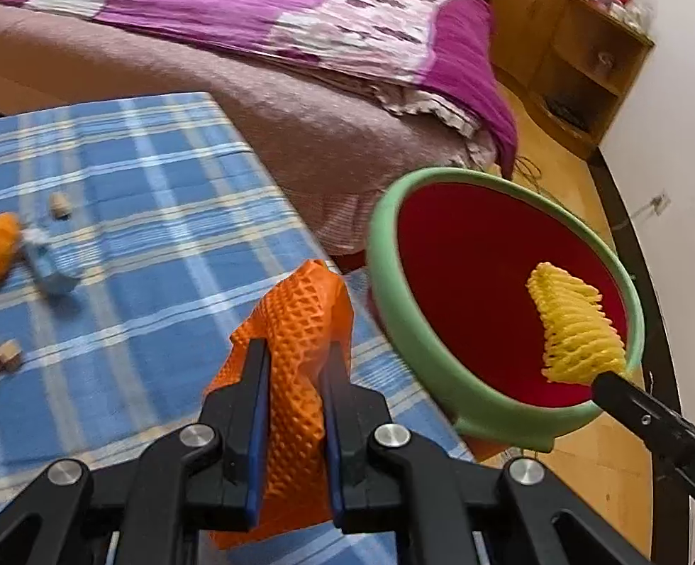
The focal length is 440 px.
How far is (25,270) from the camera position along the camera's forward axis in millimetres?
218

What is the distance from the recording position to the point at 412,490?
6.9 centimetres

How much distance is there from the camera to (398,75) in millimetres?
669

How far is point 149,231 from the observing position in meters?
0.272

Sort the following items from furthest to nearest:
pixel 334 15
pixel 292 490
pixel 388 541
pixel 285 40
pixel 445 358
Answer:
pixel 334 15 > pixel 285 40 > pixel 445 358 > pixel 388 541 > pixel 292 490

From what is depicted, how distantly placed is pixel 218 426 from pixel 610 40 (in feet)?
9.036

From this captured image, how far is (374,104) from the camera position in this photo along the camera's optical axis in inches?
27.43

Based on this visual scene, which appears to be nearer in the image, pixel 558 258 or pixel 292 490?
pixel 292 490

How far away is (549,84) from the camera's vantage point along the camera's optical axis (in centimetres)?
229.7

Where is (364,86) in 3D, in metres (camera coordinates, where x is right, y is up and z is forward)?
(0.034, 0.333, 0.692)

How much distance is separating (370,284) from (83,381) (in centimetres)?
18.4

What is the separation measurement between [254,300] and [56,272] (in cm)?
12.1

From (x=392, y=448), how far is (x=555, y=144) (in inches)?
98.36

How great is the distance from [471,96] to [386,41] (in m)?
0.197

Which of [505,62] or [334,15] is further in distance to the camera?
[505,62]

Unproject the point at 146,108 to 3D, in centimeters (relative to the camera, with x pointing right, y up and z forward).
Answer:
(-19.5, 16.9, 36.9)

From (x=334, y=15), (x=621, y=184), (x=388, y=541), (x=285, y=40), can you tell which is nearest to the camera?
(x=388, y=541)

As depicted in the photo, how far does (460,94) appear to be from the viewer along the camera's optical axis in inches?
26.03

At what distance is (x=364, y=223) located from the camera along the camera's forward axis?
0.769 m

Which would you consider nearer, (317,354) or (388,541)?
(317,354)

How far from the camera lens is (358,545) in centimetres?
18.6

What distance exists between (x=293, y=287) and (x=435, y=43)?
39.41 inches

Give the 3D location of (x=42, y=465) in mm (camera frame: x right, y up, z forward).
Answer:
(-142, -93, 158)
